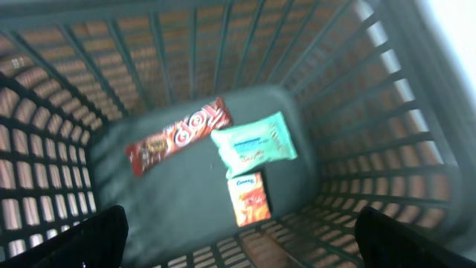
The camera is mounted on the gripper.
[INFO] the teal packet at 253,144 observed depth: 40.6 cm.
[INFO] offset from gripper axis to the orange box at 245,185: 0.9 cm right; 16.9 cm down.
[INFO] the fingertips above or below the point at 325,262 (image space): Above.
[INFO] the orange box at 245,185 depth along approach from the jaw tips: 23.7 cm.
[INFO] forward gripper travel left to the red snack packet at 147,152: 25.5 cm.
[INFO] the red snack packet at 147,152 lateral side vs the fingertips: Left.
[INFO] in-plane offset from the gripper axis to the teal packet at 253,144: 2.3 cm right; 12.1 cm down.
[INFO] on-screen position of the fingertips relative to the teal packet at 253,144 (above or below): Below.
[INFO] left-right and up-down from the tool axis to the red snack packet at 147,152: 14.4 cm left; 11.9 cm down.
